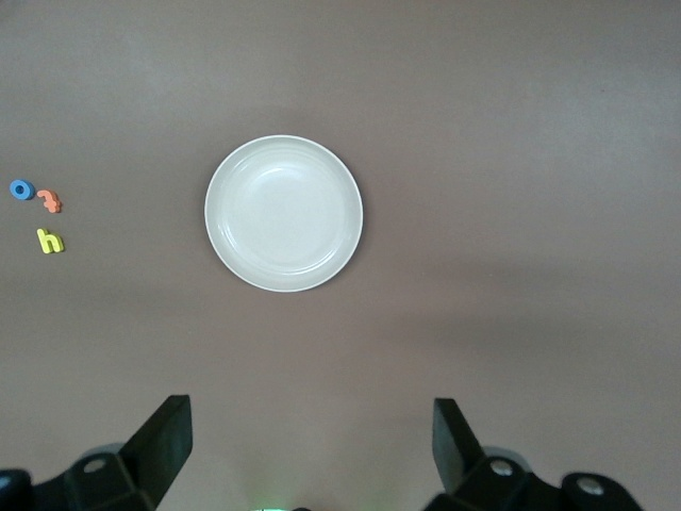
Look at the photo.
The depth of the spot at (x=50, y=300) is 57 cm.
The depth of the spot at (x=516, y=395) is 60 cm.
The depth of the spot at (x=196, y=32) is 49 cm.
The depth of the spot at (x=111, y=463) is 10 cm.
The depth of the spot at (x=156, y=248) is 56 cm.
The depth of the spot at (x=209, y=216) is 52 cm.
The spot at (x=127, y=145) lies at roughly 52 cm from the camera.
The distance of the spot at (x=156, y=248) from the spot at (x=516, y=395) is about 55 cm.
